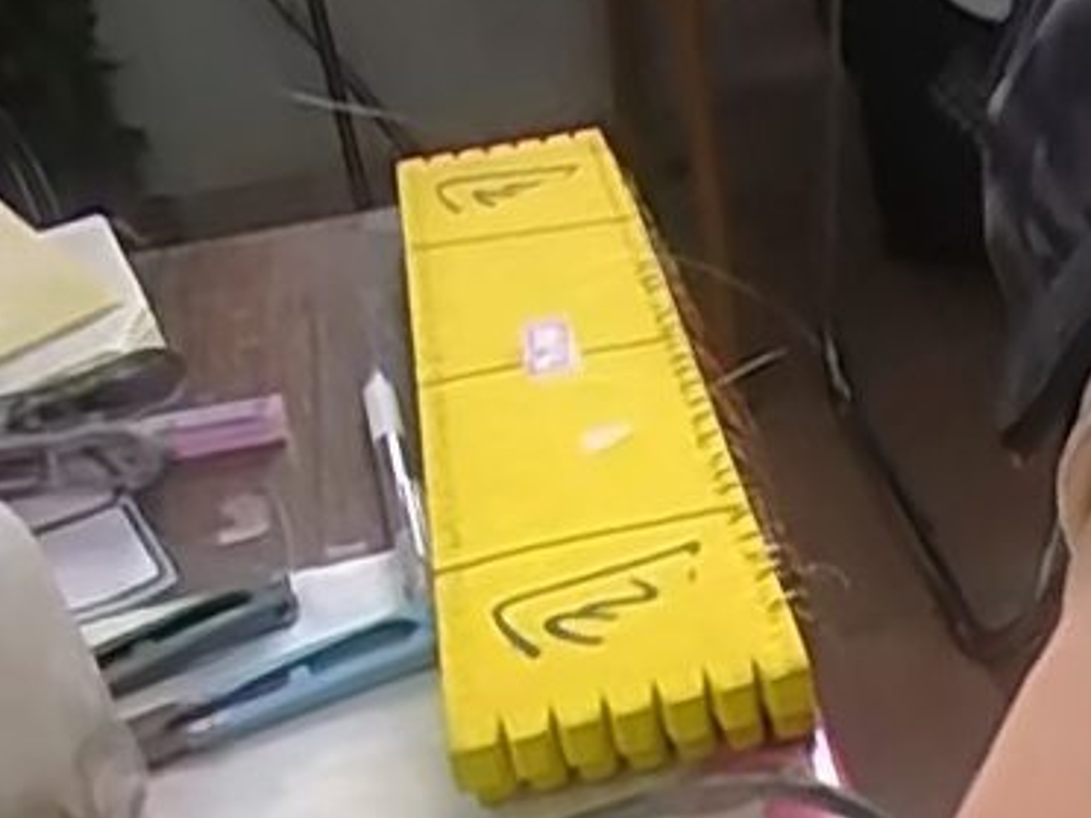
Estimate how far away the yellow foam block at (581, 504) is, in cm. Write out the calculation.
Edges: (512, 142), (641, 772)
True span ≈ 19.3 cm
Apparent span = √((641 - 512)² + (772 - 142)²) = 643 px
Focal length ≈ 1700 px
Depth = focal length × true span / apparent span = 1700 × 19.3 / 643 = 51.0 cm
